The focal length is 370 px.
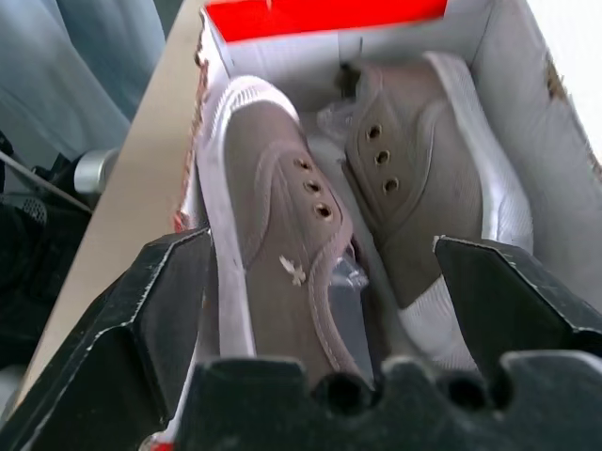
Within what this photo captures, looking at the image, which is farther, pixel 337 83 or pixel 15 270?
pixel 15 270

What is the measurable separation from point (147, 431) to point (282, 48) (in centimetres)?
18.6

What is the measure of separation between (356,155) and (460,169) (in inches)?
2.01

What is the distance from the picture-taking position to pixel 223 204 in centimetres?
14.7

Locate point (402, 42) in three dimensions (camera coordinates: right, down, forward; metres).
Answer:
(0.057, -0.098, 0.197)

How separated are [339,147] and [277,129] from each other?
0.170 feet

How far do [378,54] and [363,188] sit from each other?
3.17 inches

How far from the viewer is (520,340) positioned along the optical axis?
6.9 cm

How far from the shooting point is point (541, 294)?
0.064m

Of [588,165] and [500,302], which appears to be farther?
[588,165]

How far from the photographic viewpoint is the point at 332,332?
11.8cm

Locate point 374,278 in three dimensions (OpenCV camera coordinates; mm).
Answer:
(36, 25, 172)

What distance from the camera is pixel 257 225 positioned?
0.139 meters

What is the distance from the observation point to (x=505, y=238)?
129 mm

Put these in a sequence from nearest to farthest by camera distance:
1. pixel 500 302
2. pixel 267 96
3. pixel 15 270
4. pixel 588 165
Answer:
pixel 500 302 < pixel 588 165 < pixel 267 96 < pixel 15 270

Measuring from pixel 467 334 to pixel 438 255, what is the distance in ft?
0.074

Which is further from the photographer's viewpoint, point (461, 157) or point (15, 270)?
point (15, 270)

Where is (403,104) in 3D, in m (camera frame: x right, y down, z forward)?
(0.049, -0.055, 0.169)

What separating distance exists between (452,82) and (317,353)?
0.133 m

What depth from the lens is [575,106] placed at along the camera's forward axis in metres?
0.129

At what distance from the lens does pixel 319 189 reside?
0.475 feet

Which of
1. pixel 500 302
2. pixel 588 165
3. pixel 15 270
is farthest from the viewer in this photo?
pixel 15 270

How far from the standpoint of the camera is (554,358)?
2.00 inches
